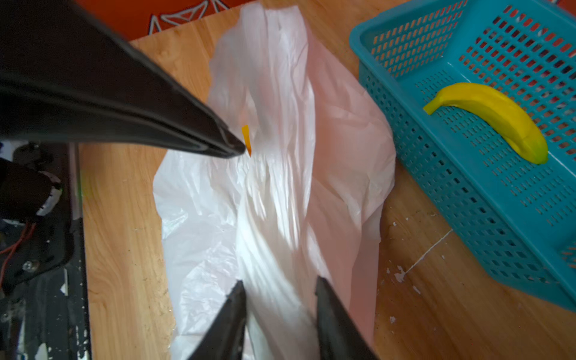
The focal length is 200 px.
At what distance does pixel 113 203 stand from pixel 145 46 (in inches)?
12.09

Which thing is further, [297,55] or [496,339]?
[496,339]

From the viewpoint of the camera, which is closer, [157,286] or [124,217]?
[157,286]

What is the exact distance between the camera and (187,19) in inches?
18.36

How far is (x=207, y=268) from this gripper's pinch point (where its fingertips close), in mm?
79

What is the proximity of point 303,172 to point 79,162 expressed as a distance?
15.12 inches

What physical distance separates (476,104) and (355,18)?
0.277 m

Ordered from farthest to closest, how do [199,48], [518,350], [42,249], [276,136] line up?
[199,48] → [42,249] → [518,350] → [276,136]

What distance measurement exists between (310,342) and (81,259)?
32.7cm

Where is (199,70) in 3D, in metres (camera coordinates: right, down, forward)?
(-0.154, -0.182, 0.377)

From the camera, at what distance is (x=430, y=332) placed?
21.8cm

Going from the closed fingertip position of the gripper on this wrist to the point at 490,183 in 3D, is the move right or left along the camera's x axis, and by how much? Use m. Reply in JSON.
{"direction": "right", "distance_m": 0.175}

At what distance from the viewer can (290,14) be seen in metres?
0.107

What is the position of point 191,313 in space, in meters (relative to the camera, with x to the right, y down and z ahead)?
(-0.065, 0.095, 0.147)

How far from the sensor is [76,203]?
0.285 metres

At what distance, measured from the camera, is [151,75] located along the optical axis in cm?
4.7

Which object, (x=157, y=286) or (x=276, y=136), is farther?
(x=157, y=286)

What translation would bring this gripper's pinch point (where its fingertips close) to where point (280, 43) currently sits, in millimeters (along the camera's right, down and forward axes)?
(0, -115, 12)

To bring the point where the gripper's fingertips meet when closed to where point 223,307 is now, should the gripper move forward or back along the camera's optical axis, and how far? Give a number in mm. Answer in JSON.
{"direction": "back", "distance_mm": 20}

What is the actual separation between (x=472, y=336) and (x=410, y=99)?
244 millimetres

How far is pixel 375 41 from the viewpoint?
0.266 meters

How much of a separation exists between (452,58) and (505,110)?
0.409ft

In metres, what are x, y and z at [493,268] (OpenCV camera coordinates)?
(0.229, 0.096, 0.217)

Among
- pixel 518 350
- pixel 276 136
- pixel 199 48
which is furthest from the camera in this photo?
pixel 199 48

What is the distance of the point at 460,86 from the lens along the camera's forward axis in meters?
0.300

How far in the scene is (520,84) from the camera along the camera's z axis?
29.0cm

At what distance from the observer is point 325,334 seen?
0.074m
